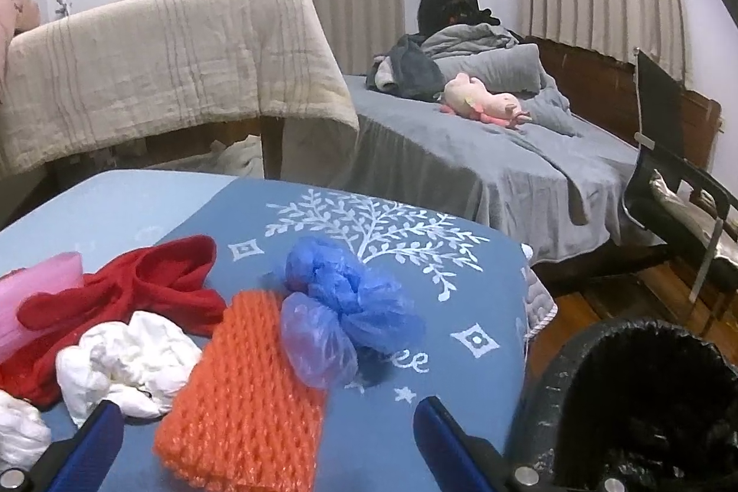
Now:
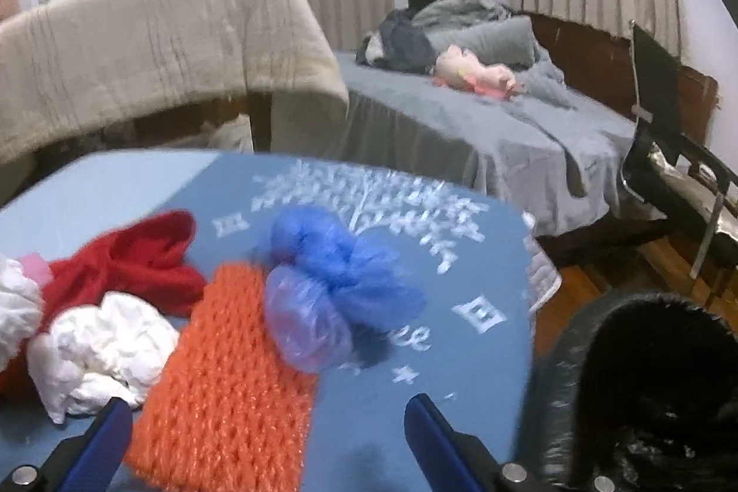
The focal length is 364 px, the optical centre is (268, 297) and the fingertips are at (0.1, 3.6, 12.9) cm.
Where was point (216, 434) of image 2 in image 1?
[239, 432]
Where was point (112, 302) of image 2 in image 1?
[139, 319]
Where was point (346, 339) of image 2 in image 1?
[353, 361]
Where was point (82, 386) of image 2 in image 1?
[109, 396]
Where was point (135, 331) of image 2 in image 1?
[160, 347]
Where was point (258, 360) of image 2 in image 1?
[274, 374]
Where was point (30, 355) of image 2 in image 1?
[60, 365]
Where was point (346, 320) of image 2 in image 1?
[353, 343]
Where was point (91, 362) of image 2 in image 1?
[119, 374]
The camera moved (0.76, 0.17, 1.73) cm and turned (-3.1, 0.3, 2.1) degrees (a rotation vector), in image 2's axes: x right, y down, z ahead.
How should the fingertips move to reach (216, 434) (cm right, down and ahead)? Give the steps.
Match in image 1: (239, 432)
Lens distortion: small
With the camera's turn undone = (239, 432) rotated by (3.1, -0.3, -2.1) degrees = (242, 411)
Disparity in x = 242 - 216 = 26 px
Pixels from centre = 242 - 268 = -26 px
Depth = (focal length * move right - pixels from centre * move ahead) / disparity = (364 * 0.76 - (-26) * 1.73) / 26 = (276.64 - (-44.98)) / 26 = 321.62 / 26 = 12.4 cm
Right of the camera ≈ -1.9 cm
Down from the camera ≈ 5.0 cm
From the fingertips = (right, down, depth) - fingertips = (-1.9, 5.0, 12.4) - (0.1, 3.6, 12.9) = (-2.0, 1.4, -0.5) cm
If I closed now, would that point be between the fingertips? maybe
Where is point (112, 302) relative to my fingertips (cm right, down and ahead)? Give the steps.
Match in image 1: (139, 319)
Lens distortion: too large to triangulate
Depth by eye ≈ 16.4 cm
Right of the camera ≈ -7.5 cm
Down from the camera ≈ 0.2 cm
From the fingertips = (right, down, depth) - fingertips = (-7.5, 0.2, 16.4) - (0.1, 3.6, 12.9) = (-7.6, -3.4, 3.5) cm
If I closed now, would that point be between the fingertips? no
